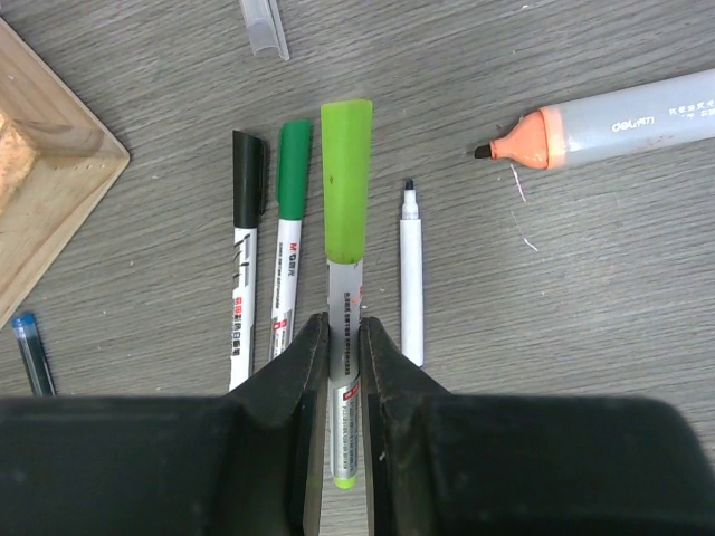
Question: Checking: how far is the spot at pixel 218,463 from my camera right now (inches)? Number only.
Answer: 1.5

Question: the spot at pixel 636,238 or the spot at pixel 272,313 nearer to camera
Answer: spot at pixel 636,238

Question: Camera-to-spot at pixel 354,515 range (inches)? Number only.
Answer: 9.1

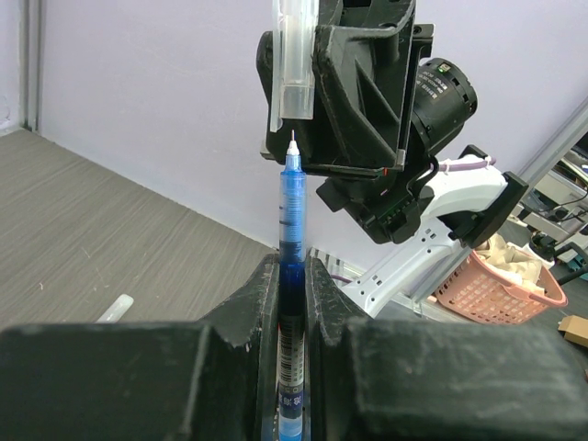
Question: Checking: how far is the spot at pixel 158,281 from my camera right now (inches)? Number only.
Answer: 25.0

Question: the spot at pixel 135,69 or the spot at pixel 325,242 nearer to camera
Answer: spot at pixel 135,69

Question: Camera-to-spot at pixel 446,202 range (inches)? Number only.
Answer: 15.5

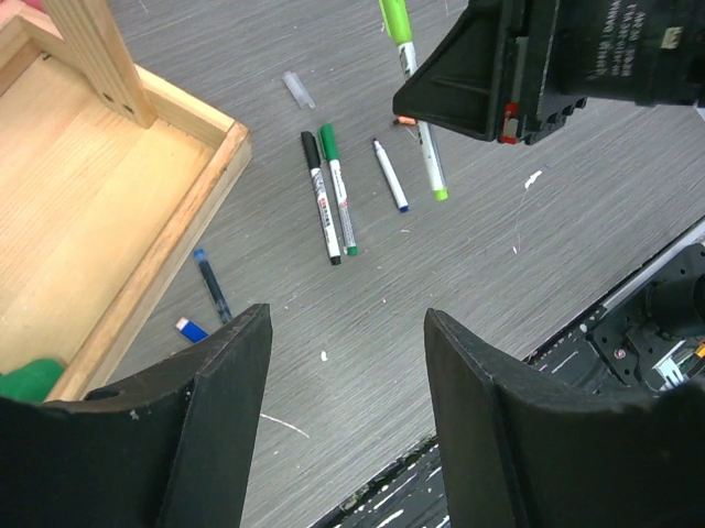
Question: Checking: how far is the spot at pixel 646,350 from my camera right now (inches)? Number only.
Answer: 18.1

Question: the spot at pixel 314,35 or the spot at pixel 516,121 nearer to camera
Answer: spot at pixel 516,121

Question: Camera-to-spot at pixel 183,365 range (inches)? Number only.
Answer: 3.6

